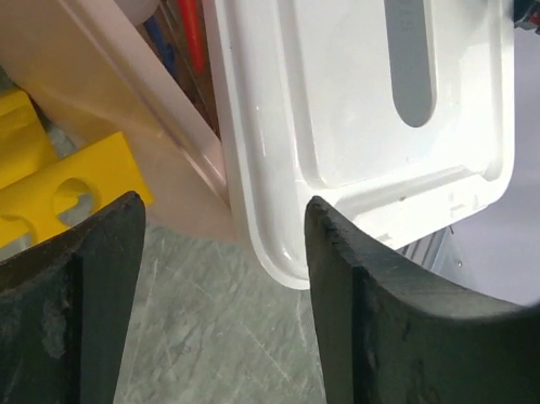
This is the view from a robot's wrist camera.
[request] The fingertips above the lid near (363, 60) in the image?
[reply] No.
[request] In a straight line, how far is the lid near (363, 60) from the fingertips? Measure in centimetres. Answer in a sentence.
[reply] The straight-line distance between the gripper tips and the lid near (363, 60) is 10.9 centimetres.
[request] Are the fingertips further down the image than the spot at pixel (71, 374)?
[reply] No.
